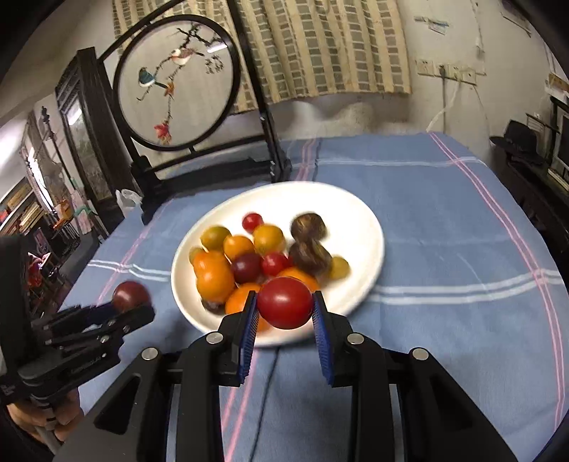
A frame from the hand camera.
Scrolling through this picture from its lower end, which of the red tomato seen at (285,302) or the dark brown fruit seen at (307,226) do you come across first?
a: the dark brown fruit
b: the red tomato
b
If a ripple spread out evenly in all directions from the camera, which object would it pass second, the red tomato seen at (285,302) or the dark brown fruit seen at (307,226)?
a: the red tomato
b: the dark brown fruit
b
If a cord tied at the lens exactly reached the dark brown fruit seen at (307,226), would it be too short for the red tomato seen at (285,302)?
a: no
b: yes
a
